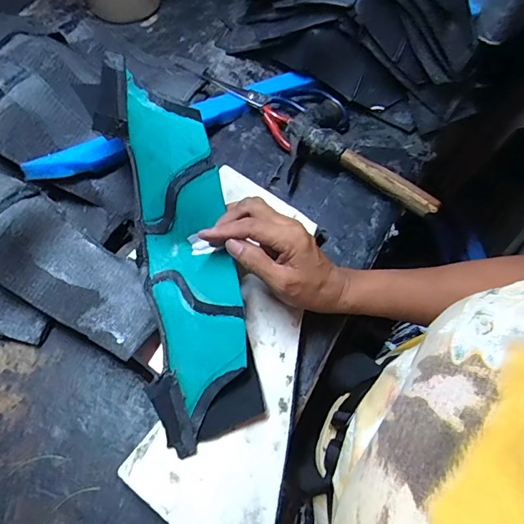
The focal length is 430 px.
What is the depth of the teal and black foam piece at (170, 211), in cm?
37.8
